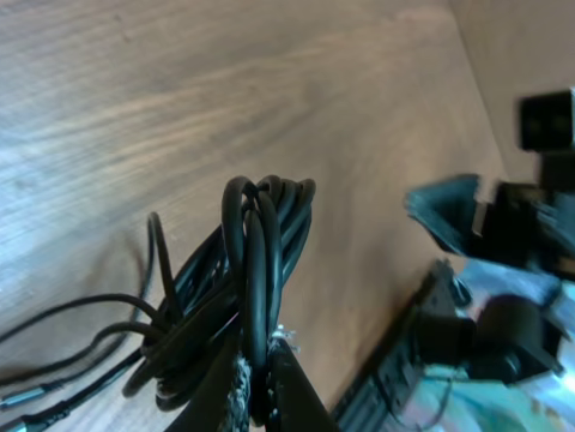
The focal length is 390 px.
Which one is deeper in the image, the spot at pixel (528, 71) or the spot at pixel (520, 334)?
That's the spot at pixel (528, 71).
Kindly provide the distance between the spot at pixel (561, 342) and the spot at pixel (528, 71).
Around 58.7 centimeters.
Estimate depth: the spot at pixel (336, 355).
It's 44.1 centimeters away.
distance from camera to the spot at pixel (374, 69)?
About 57.8 centimeters from the camera.
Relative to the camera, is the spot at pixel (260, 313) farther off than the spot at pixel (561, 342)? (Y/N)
N
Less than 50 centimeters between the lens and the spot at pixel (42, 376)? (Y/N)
Y
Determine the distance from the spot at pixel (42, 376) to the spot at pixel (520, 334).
The distance is about 42.4 centimeters.
